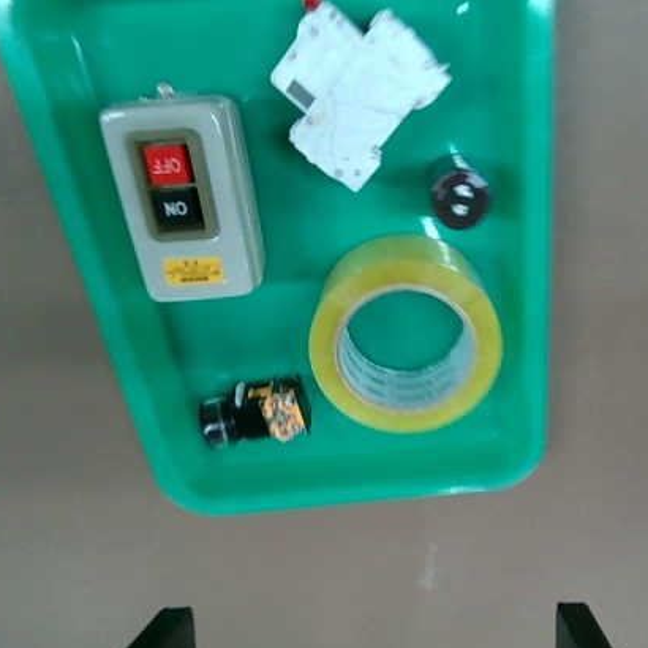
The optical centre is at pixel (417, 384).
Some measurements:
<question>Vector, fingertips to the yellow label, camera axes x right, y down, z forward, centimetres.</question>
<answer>[-10.3, -12.2, 15.7]</answer>
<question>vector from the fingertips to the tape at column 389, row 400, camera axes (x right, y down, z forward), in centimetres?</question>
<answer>[-0.7, -5.2, 21.7]</answer>
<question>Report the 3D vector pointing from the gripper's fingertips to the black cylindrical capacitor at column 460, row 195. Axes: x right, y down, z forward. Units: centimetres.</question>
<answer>[3.2, -15.8, 14.4]</answer>
